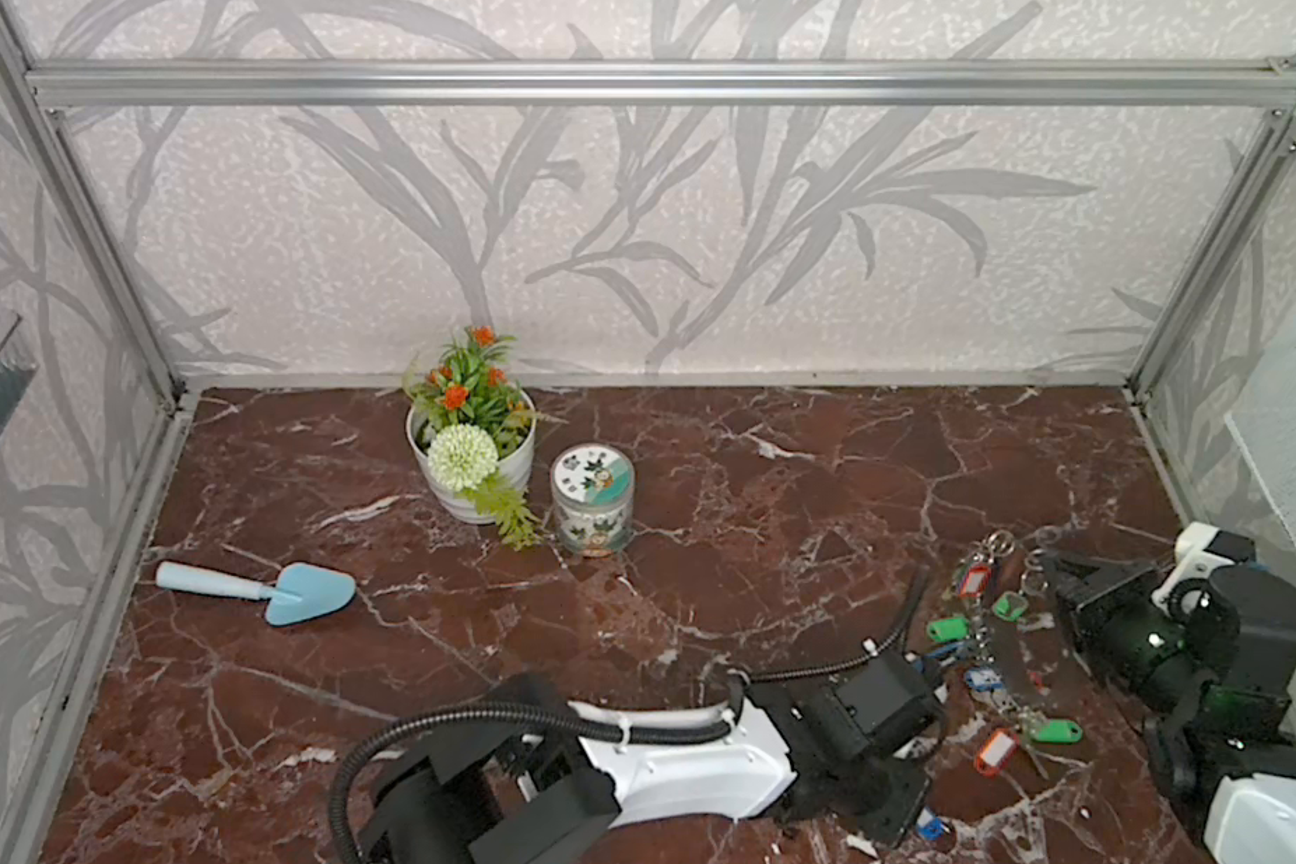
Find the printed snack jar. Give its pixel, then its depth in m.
(592, 484), 1.034 m
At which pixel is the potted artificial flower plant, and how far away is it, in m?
(473, 418), 1.006 m
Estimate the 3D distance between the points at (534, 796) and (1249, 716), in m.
0.467
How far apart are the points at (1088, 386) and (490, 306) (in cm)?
73.4
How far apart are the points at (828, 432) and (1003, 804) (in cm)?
45.5
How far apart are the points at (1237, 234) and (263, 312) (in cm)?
107.8
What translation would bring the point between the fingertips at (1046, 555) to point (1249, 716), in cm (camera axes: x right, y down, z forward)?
4.5, 8.7, -20.2
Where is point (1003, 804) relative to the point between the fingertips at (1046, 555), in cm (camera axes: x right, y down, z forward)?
-1.6, 22.5, 5.4
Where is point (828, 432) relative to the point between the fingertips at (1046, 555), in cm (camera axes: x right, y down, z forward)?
-11.1, -11.6, 33.9
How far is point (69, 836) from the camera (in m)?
0.893
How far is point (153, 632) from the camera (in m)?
1.026
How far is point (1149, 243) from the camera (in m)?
1.148
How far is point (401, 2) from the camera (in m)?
0.932
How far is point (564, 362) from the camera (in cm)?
127.2
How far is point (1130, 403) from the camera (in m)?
1.246
